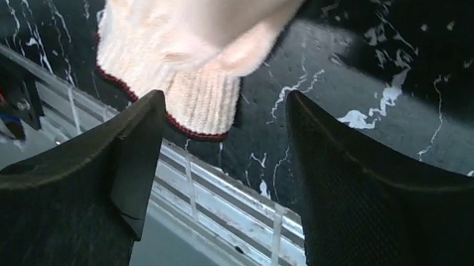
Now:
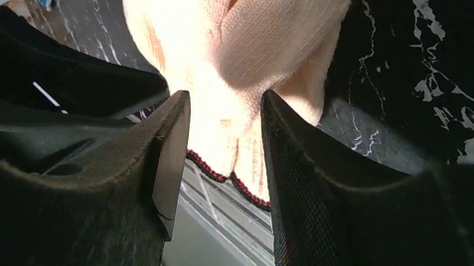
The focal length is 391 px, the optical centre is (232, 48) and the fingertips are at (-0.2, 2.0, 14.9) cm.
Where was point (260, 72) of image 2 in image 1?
[231, 21]
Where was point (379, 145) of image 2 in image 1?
[321, 82]
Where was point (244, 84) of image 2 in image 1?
[212, 31]
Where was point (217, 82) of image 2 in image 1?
[179, 23]
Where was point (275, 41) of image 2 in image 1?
out of view
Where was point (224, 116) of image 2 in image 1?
[172, 52]
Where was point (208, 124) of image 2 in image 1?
[149, 55]
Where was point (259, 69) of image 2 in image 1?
[231, 19]
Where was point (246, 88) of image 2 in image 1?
[212, 34]
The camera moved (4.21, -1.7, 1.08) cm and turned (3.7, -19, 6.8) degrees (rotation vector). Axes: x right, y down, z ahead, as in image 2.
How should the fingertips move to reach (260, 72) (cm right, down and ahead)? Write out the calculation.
In image 1: (231, 21)
Lens distortion: small
With the camera's turn undone = (231, 21) rotated by (-3.7, 19, -6.8) degrees = (363, 38)
Shift in x = 363 - 260 = 103 px
Pixels from centre = 363 - 232 = 131 px
Depth = (focal length * move right - pixels from centre * move ahead) / shift = (391 * 4.21 - 131 * 1.08) / 103 = (1646.11 - 141.48) / 103 = 1504.63 / 103 = 14.6 cm
Right of the camera = (x - centre x) * depth / focal length = (260 - 232) * 14.6 / 391 = 1.0 cm
Down from the camera = (y - centre y) * depth / focal length = (72 - 48) * 14.6 / 391 = 0.9 cm
Offset = (right, down, depth) - fingertips = (1.0, 0.9, 14.6) - (-0.2, 2.0, 14.9) = (1.2, -1.1, -0.3) cm
Would the fingertips close on that exact spot? maybe
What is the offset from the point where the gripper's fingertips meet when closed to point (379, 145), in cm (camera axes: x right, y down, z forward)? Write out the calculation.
In image 1: (321, 82)
Lens distortion: small
With the camera's turn undone = (321, 82) rotated by (-3.7, 19, -6.8) degrees = (482, 94)
Shift in x = 482 - 379 = 103 px
Pixels from centre = 482 - 232 = 250 px
Depth = (focal length * move right - pixels from centre * move ahead) / shift = (391 * 4.21 - 250 * 1.08) / 103 = (1646.11 - 270) / 103 = 1376.11 / 103 = 13.4 cm
Right of the camera = (x - centre x) * depth / focal length = (379 - 232) * 13.4 / 391 = 5.0 cm
Down from the camera = (y - centre y) * depth / focal length = (145 - 48) * 13.4 / 391 = 3.3 cm
Offset = (right, down, depth) - fingertips = (5.0, 3.3, 13.4) - (-0.2, 2.0, 14.9) = (5.2, 1.3, -1.5) cm
Would the fingertips close on that exact spot? no
